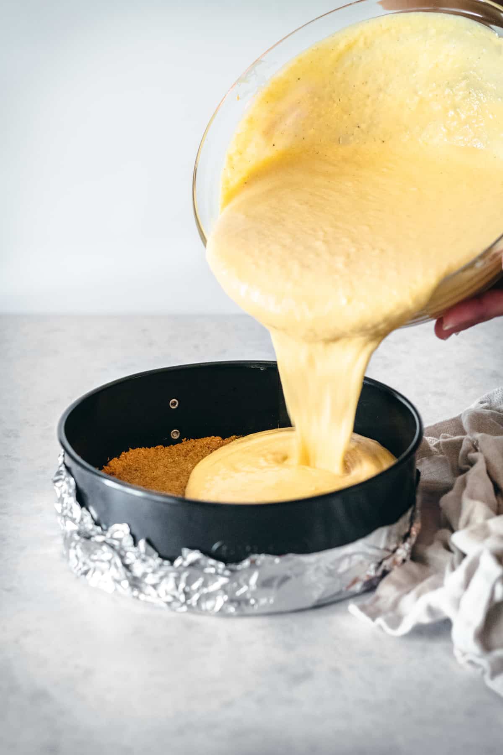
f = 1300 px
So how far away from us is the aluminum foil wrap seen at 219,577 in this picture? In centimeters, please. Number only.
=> 84.2
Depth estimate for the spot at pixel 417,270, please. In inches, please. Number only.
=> 33.1
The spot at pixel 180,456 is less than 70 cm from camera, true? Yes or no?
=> no
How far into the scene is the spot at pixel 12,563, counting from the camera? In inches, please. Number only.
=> 36.7
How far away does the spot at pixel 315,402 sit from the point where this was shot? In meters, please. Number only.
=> 0.936
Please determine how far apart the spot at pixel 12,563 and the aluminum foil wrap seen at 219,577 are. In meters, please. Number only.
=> 0.176
